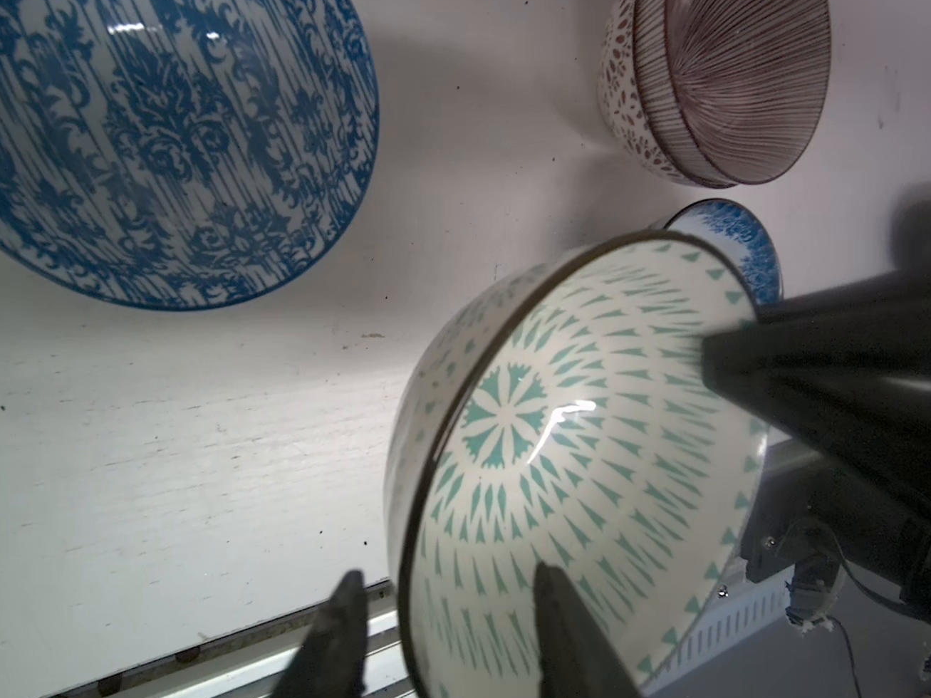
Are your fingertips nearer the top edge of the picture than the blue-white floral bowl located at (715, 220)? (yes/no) no
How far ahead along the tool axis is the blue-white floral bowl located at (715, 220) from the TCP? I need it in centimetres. 17.9 centimetres
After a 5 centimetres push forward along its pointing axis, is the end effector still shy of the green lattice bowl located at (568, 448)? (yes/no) yes
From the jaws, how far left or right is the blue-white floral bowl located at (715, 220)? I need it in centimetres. right by 13.2 centimetres
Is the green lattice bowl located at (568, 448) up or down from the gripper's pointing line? down
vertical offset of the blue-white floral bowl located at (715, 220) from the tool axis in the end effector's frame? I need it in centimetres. up by 2.0 centimetres
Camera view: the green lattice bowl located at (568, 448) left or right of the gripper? right
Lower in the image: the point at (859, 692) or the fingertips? the point at (859, 692)
